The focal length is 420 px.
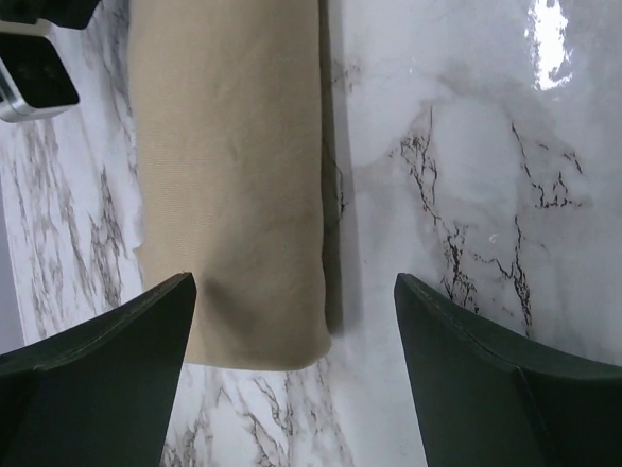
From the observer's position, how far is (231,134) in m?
0.150

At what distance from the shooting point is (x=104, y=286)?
35.2cm

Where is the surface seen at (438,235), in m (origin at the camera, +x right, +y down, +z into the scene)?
(0.045, 0.001, 0.146)

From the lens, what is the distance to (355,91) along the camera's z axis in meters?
0.161

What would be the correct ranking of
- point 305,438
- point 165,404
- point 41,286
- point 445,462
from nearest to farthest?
point 445,462 < point 165,404 < point 305,438 < point 41,286

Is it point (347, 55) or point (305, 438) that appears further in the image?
point (305, 438)

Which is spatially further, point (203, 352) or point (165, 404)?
point (203, 352)

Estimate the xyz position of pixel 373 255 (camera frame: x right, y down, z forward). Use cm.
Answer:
(2.5, 0.9, 16.6)

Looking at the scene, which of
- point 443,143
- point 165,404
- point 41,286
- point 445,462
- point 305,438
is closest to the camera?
point 445,462

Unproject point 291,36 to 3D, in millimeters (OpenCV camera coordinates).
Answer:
(-7, -71, 150)

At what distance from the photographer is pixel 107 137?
0.310 m

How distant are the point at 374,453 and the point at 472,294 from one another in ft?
0.292

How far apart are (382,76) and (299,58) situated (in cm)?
3.1

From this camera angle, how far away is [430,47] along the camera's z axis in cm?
13.9

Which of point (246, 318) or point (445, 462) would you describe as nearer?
point (445, 462)

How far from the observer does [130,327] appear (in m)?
0.097

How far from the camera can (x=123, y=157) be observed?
0.297 metres

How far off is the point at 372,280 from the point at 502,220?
56mm

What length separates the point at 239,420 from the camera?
0.246m

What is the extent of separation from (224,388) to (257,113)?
0.175 m

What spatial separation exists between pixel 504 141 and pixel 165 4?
130mm

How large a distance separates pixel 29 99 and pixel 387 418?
243 mm

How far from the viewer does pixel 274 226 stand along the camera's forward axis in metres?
0.154
